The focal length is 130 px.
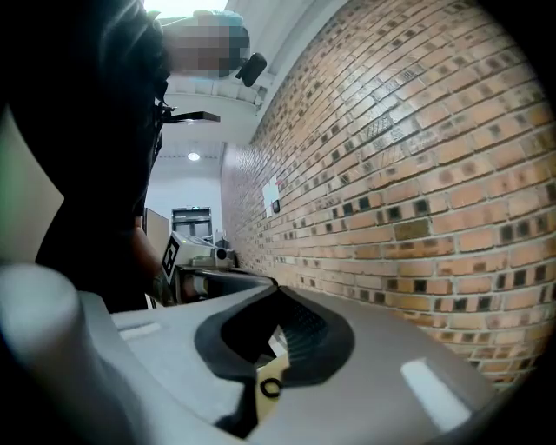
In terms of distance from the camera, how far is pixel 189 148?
14.578 ft

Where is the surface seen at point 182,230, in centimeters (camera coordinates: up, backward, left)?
(-37.4, -508.2, 437.3)

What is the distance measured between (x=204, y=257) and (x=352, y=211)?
0.525 metres

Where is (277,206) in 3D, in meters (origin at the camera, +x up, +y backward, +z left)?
(0.127, -1.033, 0.016)

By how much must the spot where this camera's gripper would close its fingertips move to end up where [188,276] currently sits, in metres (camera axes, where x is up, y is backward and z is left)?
(-0.017, -0.035, 0.111)

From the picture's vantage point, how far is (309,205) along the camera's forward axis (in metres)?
0.716

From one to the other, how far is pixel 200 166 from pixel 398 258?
7180 millimetres

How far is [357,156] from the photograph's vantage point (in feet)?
1.455

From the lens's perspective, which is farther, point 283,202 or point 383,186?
point 283,202

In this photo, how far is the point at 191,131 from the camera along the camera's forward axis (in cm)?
119.5

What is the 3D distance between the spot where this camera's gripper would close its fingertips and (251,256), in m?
1.786

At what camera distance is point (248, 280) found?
0.130 m

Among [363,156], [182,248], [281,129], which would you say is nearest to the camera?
[182,248]

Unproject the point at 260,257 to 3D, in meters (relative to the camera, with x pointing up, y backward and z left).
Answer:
(-0.410, -1.484, 0.225)

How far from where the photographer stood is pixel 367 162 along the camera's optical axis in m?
0.413

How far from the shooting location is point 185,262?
15.6cm

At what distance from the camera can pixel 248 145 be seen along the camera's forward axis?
163.8 cm

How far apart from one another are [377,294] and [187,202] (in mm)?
6698

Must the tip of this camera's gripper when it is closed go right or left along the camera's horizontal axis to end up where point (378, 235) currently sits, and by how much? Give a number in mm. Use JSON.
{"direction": "right", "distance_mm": 359}

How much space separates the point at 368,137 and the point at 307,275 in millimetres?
774

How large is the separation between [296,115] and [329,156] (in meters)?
0.461

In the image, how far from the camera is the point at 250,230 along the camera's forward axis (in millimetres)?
1742

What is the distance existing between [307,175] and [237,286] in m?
0.707

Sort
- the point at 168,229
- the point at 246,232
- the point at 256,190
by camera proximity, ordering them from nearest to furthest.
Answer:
the point at 256,190
the point at 246,232
the point at 168,229

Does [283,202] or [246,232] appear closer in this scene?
[283,202]

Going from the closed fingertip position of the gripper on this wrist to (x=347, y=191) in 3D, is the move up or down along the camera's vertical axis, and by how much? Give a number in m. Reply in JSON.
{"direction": "up", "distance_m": 0.182}

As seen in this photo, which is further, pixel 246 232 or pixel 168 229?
pixel 168 229
